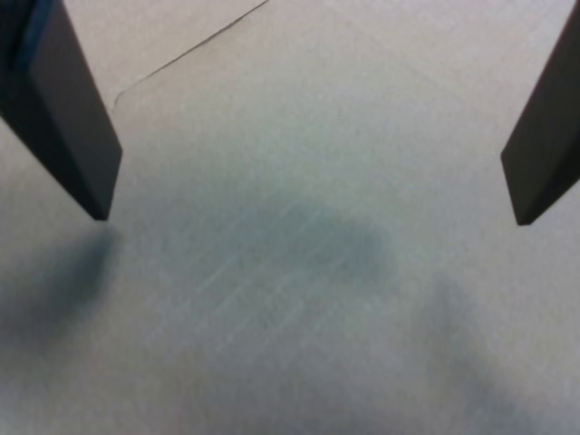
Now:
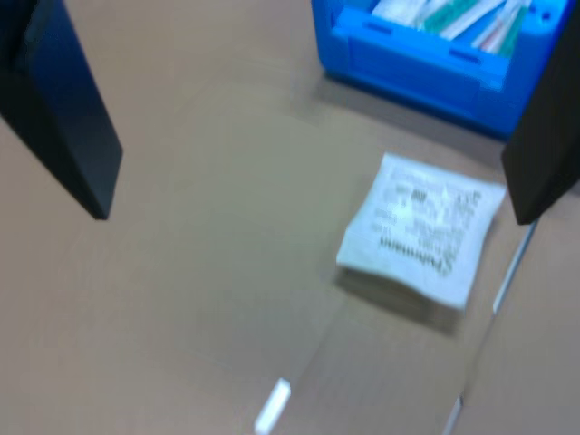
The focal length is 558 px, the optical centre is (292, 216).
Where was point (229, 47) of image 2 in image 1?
out of view
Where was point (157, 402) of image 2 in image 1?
out of view
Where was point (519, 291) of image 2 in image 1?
out of view
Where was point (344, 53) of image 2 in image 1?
out of view
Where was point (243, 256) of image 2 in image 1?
out of view
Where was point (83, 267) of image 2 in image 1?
out of view
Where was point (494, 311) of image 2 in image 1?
out of view
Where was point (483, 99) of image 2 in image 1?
out of view
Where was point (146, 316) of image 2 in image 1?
out of view
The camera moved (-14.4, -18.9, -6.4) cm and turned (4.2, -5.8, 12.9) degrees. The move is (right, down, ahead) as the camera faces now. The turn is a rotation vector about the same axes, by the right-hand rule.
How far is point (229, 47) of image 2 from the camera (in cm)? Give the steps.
Match in image 1: out of view, so can't triangulate
Depth: about 45.3 cm
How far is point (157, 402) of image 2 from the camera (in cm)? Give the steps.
Match in image 1: out of view, so can't triangulate
Depth: about 30.0 cm
